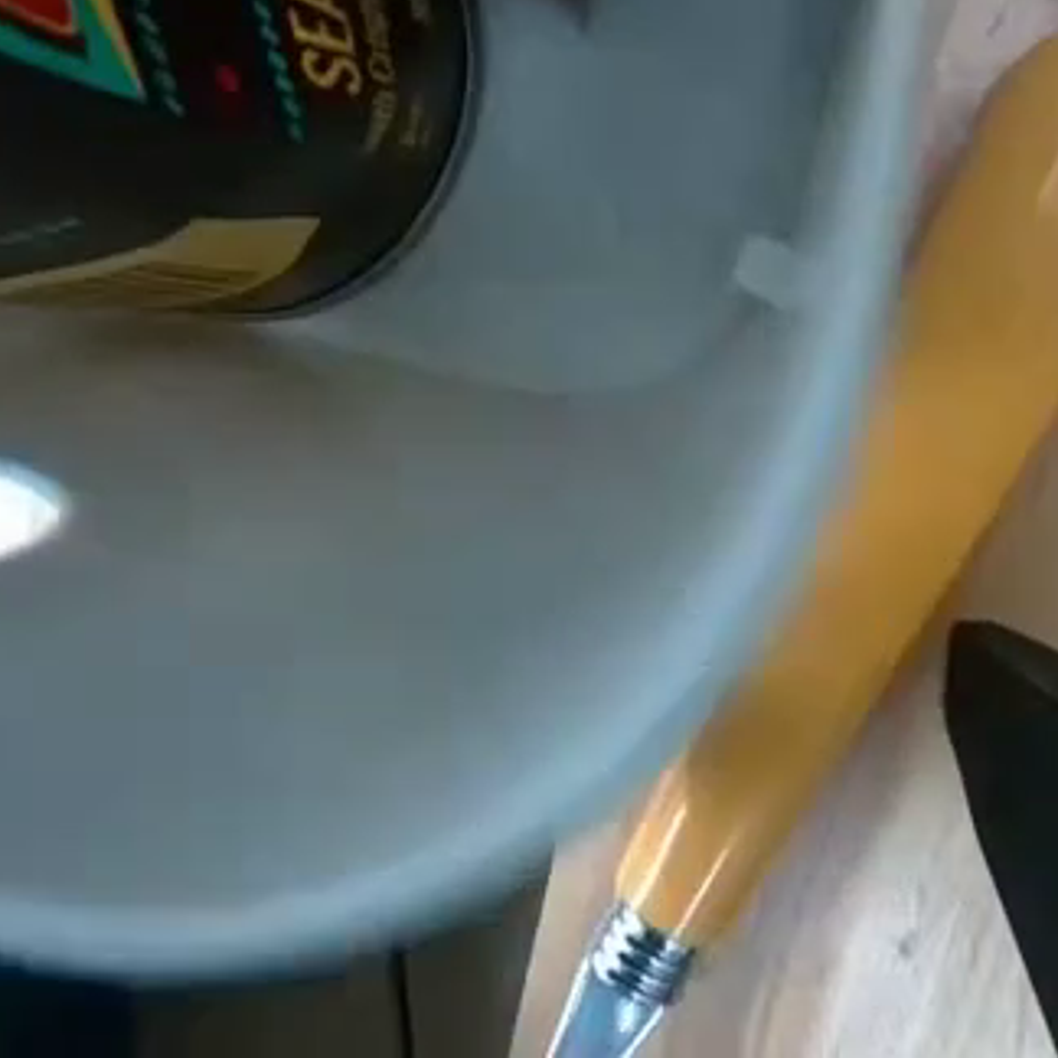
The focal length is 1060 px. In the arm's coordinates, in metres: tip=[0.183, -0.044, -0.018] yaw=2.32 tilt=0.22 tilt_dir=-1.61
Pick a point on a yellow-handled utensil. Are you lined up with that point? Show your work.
Yellow-handled utensil: pixel (925, 504)
Where the gripper would land: (766, 664)
Error right in the picture ≈ 0.015 m
Error up in the picture ≈ 0.019 m
Picture right, in the arm's axes = (cos(yaw), sin(yaw)) = (cos(2.32), sin(2.32)) = (-0.681, 0.732)
Picture up, in the arm's axes = (-sin(yaw), cos(yaw)) = (-0.732, -0.681)
Move = error right · picture right + error up · picture up = 0.015 · (-0.681, 0.732) + 0.019 · (-0.732, -0.681) = (-0.024, -0.002) m
New position = tip + move = (0.183, -0.044) + (-0.024, -0.002) = (0.159, -0.046) m
Distance to move = √((-0.024)² + (-0.002)²) = 0.024 m
Lined up (within 0.02 m)? 0.024 ≥ 0.02, so no
